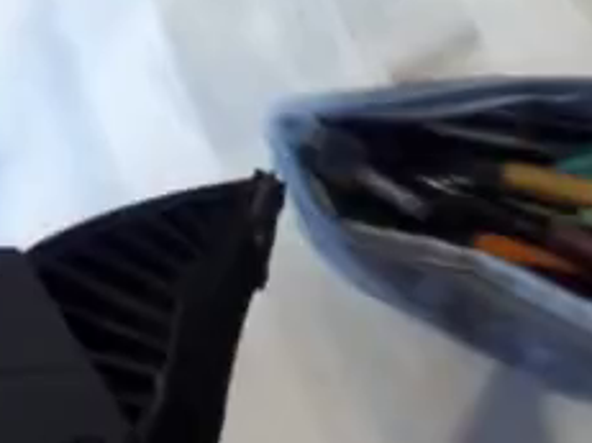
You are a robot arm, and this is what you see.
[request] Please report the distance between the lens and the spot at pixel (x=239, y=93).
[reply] Roughly 455 millimeters.
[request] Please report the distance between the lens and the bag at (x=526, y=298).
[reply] Roughly 295 millimeters.
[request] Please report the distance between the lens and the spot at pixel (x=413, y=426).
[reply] Roughly 379 millimeters.
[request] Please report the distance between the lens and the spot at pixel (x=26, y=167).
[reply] Roughly 492 millimeters.
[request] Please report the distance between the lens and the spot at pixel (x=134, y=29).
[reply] Roughly 490 millimeters.
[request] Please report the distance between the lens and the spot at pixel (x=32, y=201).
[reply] Roughly 486 millimeters.
